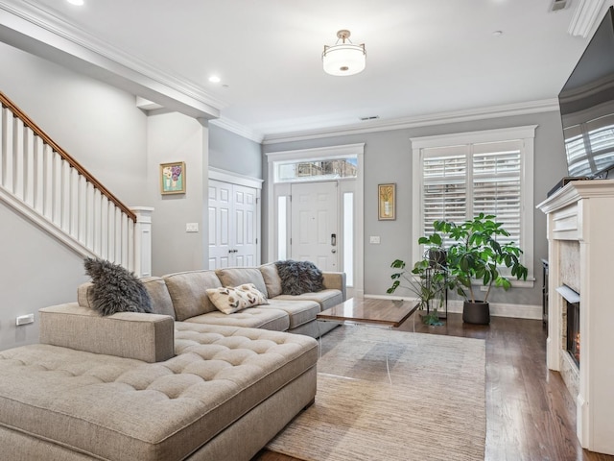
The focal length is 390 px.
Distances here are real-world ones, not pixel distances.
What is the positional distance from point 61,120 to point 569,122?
5.13 m

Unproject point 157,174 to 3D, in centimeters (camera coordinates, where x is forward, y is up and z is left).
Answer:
(550, 79, 209)

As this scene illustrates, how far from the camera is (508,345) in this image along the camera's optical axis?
3918 millimetres

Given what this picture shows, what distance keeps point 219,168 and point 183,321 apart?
308 cm

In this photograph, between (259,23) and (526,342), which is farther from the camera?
(526,342)

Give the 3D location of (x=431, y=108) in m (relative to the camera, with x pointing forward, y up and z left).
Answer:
(5.43, 1.69, -1.72)

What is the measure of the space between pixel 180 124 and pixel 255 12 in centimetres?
263

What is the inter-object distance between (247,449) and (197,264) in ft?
11.9

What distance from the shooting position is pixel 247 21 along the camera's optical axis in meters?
3.23

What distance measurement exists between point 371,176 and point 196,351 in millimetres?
4537

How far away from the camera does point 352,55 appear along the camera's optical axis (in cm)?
315

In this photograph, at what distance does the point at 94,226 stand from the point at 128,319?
86.7 inches

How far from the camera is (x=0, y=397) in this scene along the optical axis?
1645 millimetres

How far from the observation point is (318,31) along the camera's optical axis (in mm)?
3369

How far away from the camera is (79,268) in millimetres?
3748

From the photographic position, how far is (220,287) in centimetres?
370

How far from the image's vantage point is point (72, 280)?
3.67 metres

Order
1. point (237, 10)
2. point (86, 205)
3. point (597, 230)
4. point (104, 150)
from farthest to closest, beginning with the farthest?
point (104, 150), point (86, 205), point (237, 10), point (597, 230)

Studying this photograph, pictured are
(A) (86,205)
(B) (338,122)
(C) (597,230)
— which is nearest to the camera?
(C) (597,230)

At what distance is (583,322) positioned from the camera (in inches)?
82.6

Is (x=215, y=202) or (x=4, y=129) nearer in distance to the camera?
(x=4, y=129)

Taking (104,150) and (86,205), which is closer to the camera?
(86,205)

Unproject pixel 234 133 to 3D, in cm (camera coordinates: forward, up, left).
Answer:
(619, 152, 114)
